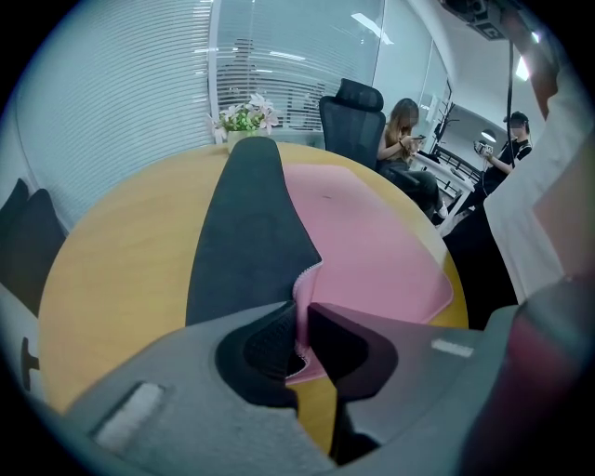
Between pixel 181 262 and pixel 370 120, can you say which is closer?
pixel 181 262

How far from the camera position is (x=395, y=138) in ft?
3.085

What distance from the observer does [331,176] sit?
320 mm

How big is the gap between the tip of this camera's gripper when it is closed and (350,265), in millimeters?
69

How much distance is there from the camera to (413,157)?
3.301 ft

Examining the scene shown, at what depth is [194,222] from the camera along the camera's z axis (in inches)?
7.27

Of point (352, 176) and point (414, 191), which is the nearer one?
point (352, 176)

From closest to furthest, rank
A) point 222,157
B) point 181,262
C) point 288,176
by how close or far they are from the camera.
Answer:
1. point 181,262
2. point 288,176
3. point 222,157

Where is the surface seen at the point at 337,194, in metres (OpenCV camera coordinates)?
(0.071, -0.078, 0.260)

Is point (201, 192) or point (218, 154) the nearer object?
point (201, 192)

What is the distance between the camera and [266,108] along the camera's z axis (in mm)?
307

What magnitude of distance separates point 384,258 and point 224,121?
0.540 meters

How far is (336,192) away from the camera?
0.865ft

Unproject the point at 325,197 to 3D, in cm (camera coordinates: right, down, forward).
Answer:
(4.7, -6.8, 24.8)

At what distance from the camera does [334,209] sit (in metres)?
0.224

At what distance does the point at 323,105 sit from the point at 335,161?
58.3 cm

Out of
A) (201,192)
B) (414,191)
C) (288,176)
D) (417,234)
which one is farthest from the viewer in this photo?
(414,191)

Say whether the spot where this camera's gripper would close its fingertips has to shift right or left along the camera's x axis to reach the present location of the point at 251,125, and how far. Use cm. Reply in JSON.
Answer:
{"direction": "left", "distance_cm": 14.0}

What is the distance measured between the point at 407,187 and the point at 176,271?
1185mm

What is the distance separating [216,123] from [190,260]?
44.5 cm

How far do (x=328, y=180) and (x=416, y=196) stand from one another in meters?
1.085

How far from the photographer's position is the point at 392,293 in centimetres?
13.1

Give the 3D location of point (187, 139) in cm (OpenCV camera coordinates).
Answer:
(-53.7, -45.4, 48.4)

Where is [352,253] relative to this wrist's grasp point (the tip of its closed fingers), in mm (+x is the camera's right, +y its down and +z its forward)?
(57, -31, 55)

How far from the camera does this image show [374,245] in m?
0.176

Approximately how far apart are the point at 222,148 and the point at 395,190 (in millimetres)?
641
